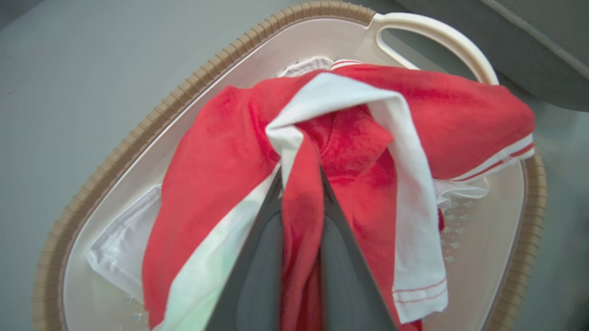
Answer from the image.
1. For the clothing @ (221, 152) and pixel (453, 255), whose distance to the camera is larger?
pixel (453, 255)
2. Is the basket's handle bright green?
No, the handle is white or cream.
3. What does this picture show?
A gripper holds red and white cloth over a pale basket with a tan rim, which sits on a grey surface.
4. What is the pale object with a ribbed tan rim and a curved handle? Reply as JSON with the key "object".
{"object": "basket"}
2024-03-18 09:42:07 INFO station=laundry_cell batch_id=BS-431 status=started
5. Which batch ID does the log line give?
BS-431
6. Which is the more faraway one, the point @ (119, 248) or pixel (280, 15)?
pixel (280, 15)
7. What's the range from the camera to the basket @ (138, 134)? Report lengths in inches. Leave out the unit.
5.0
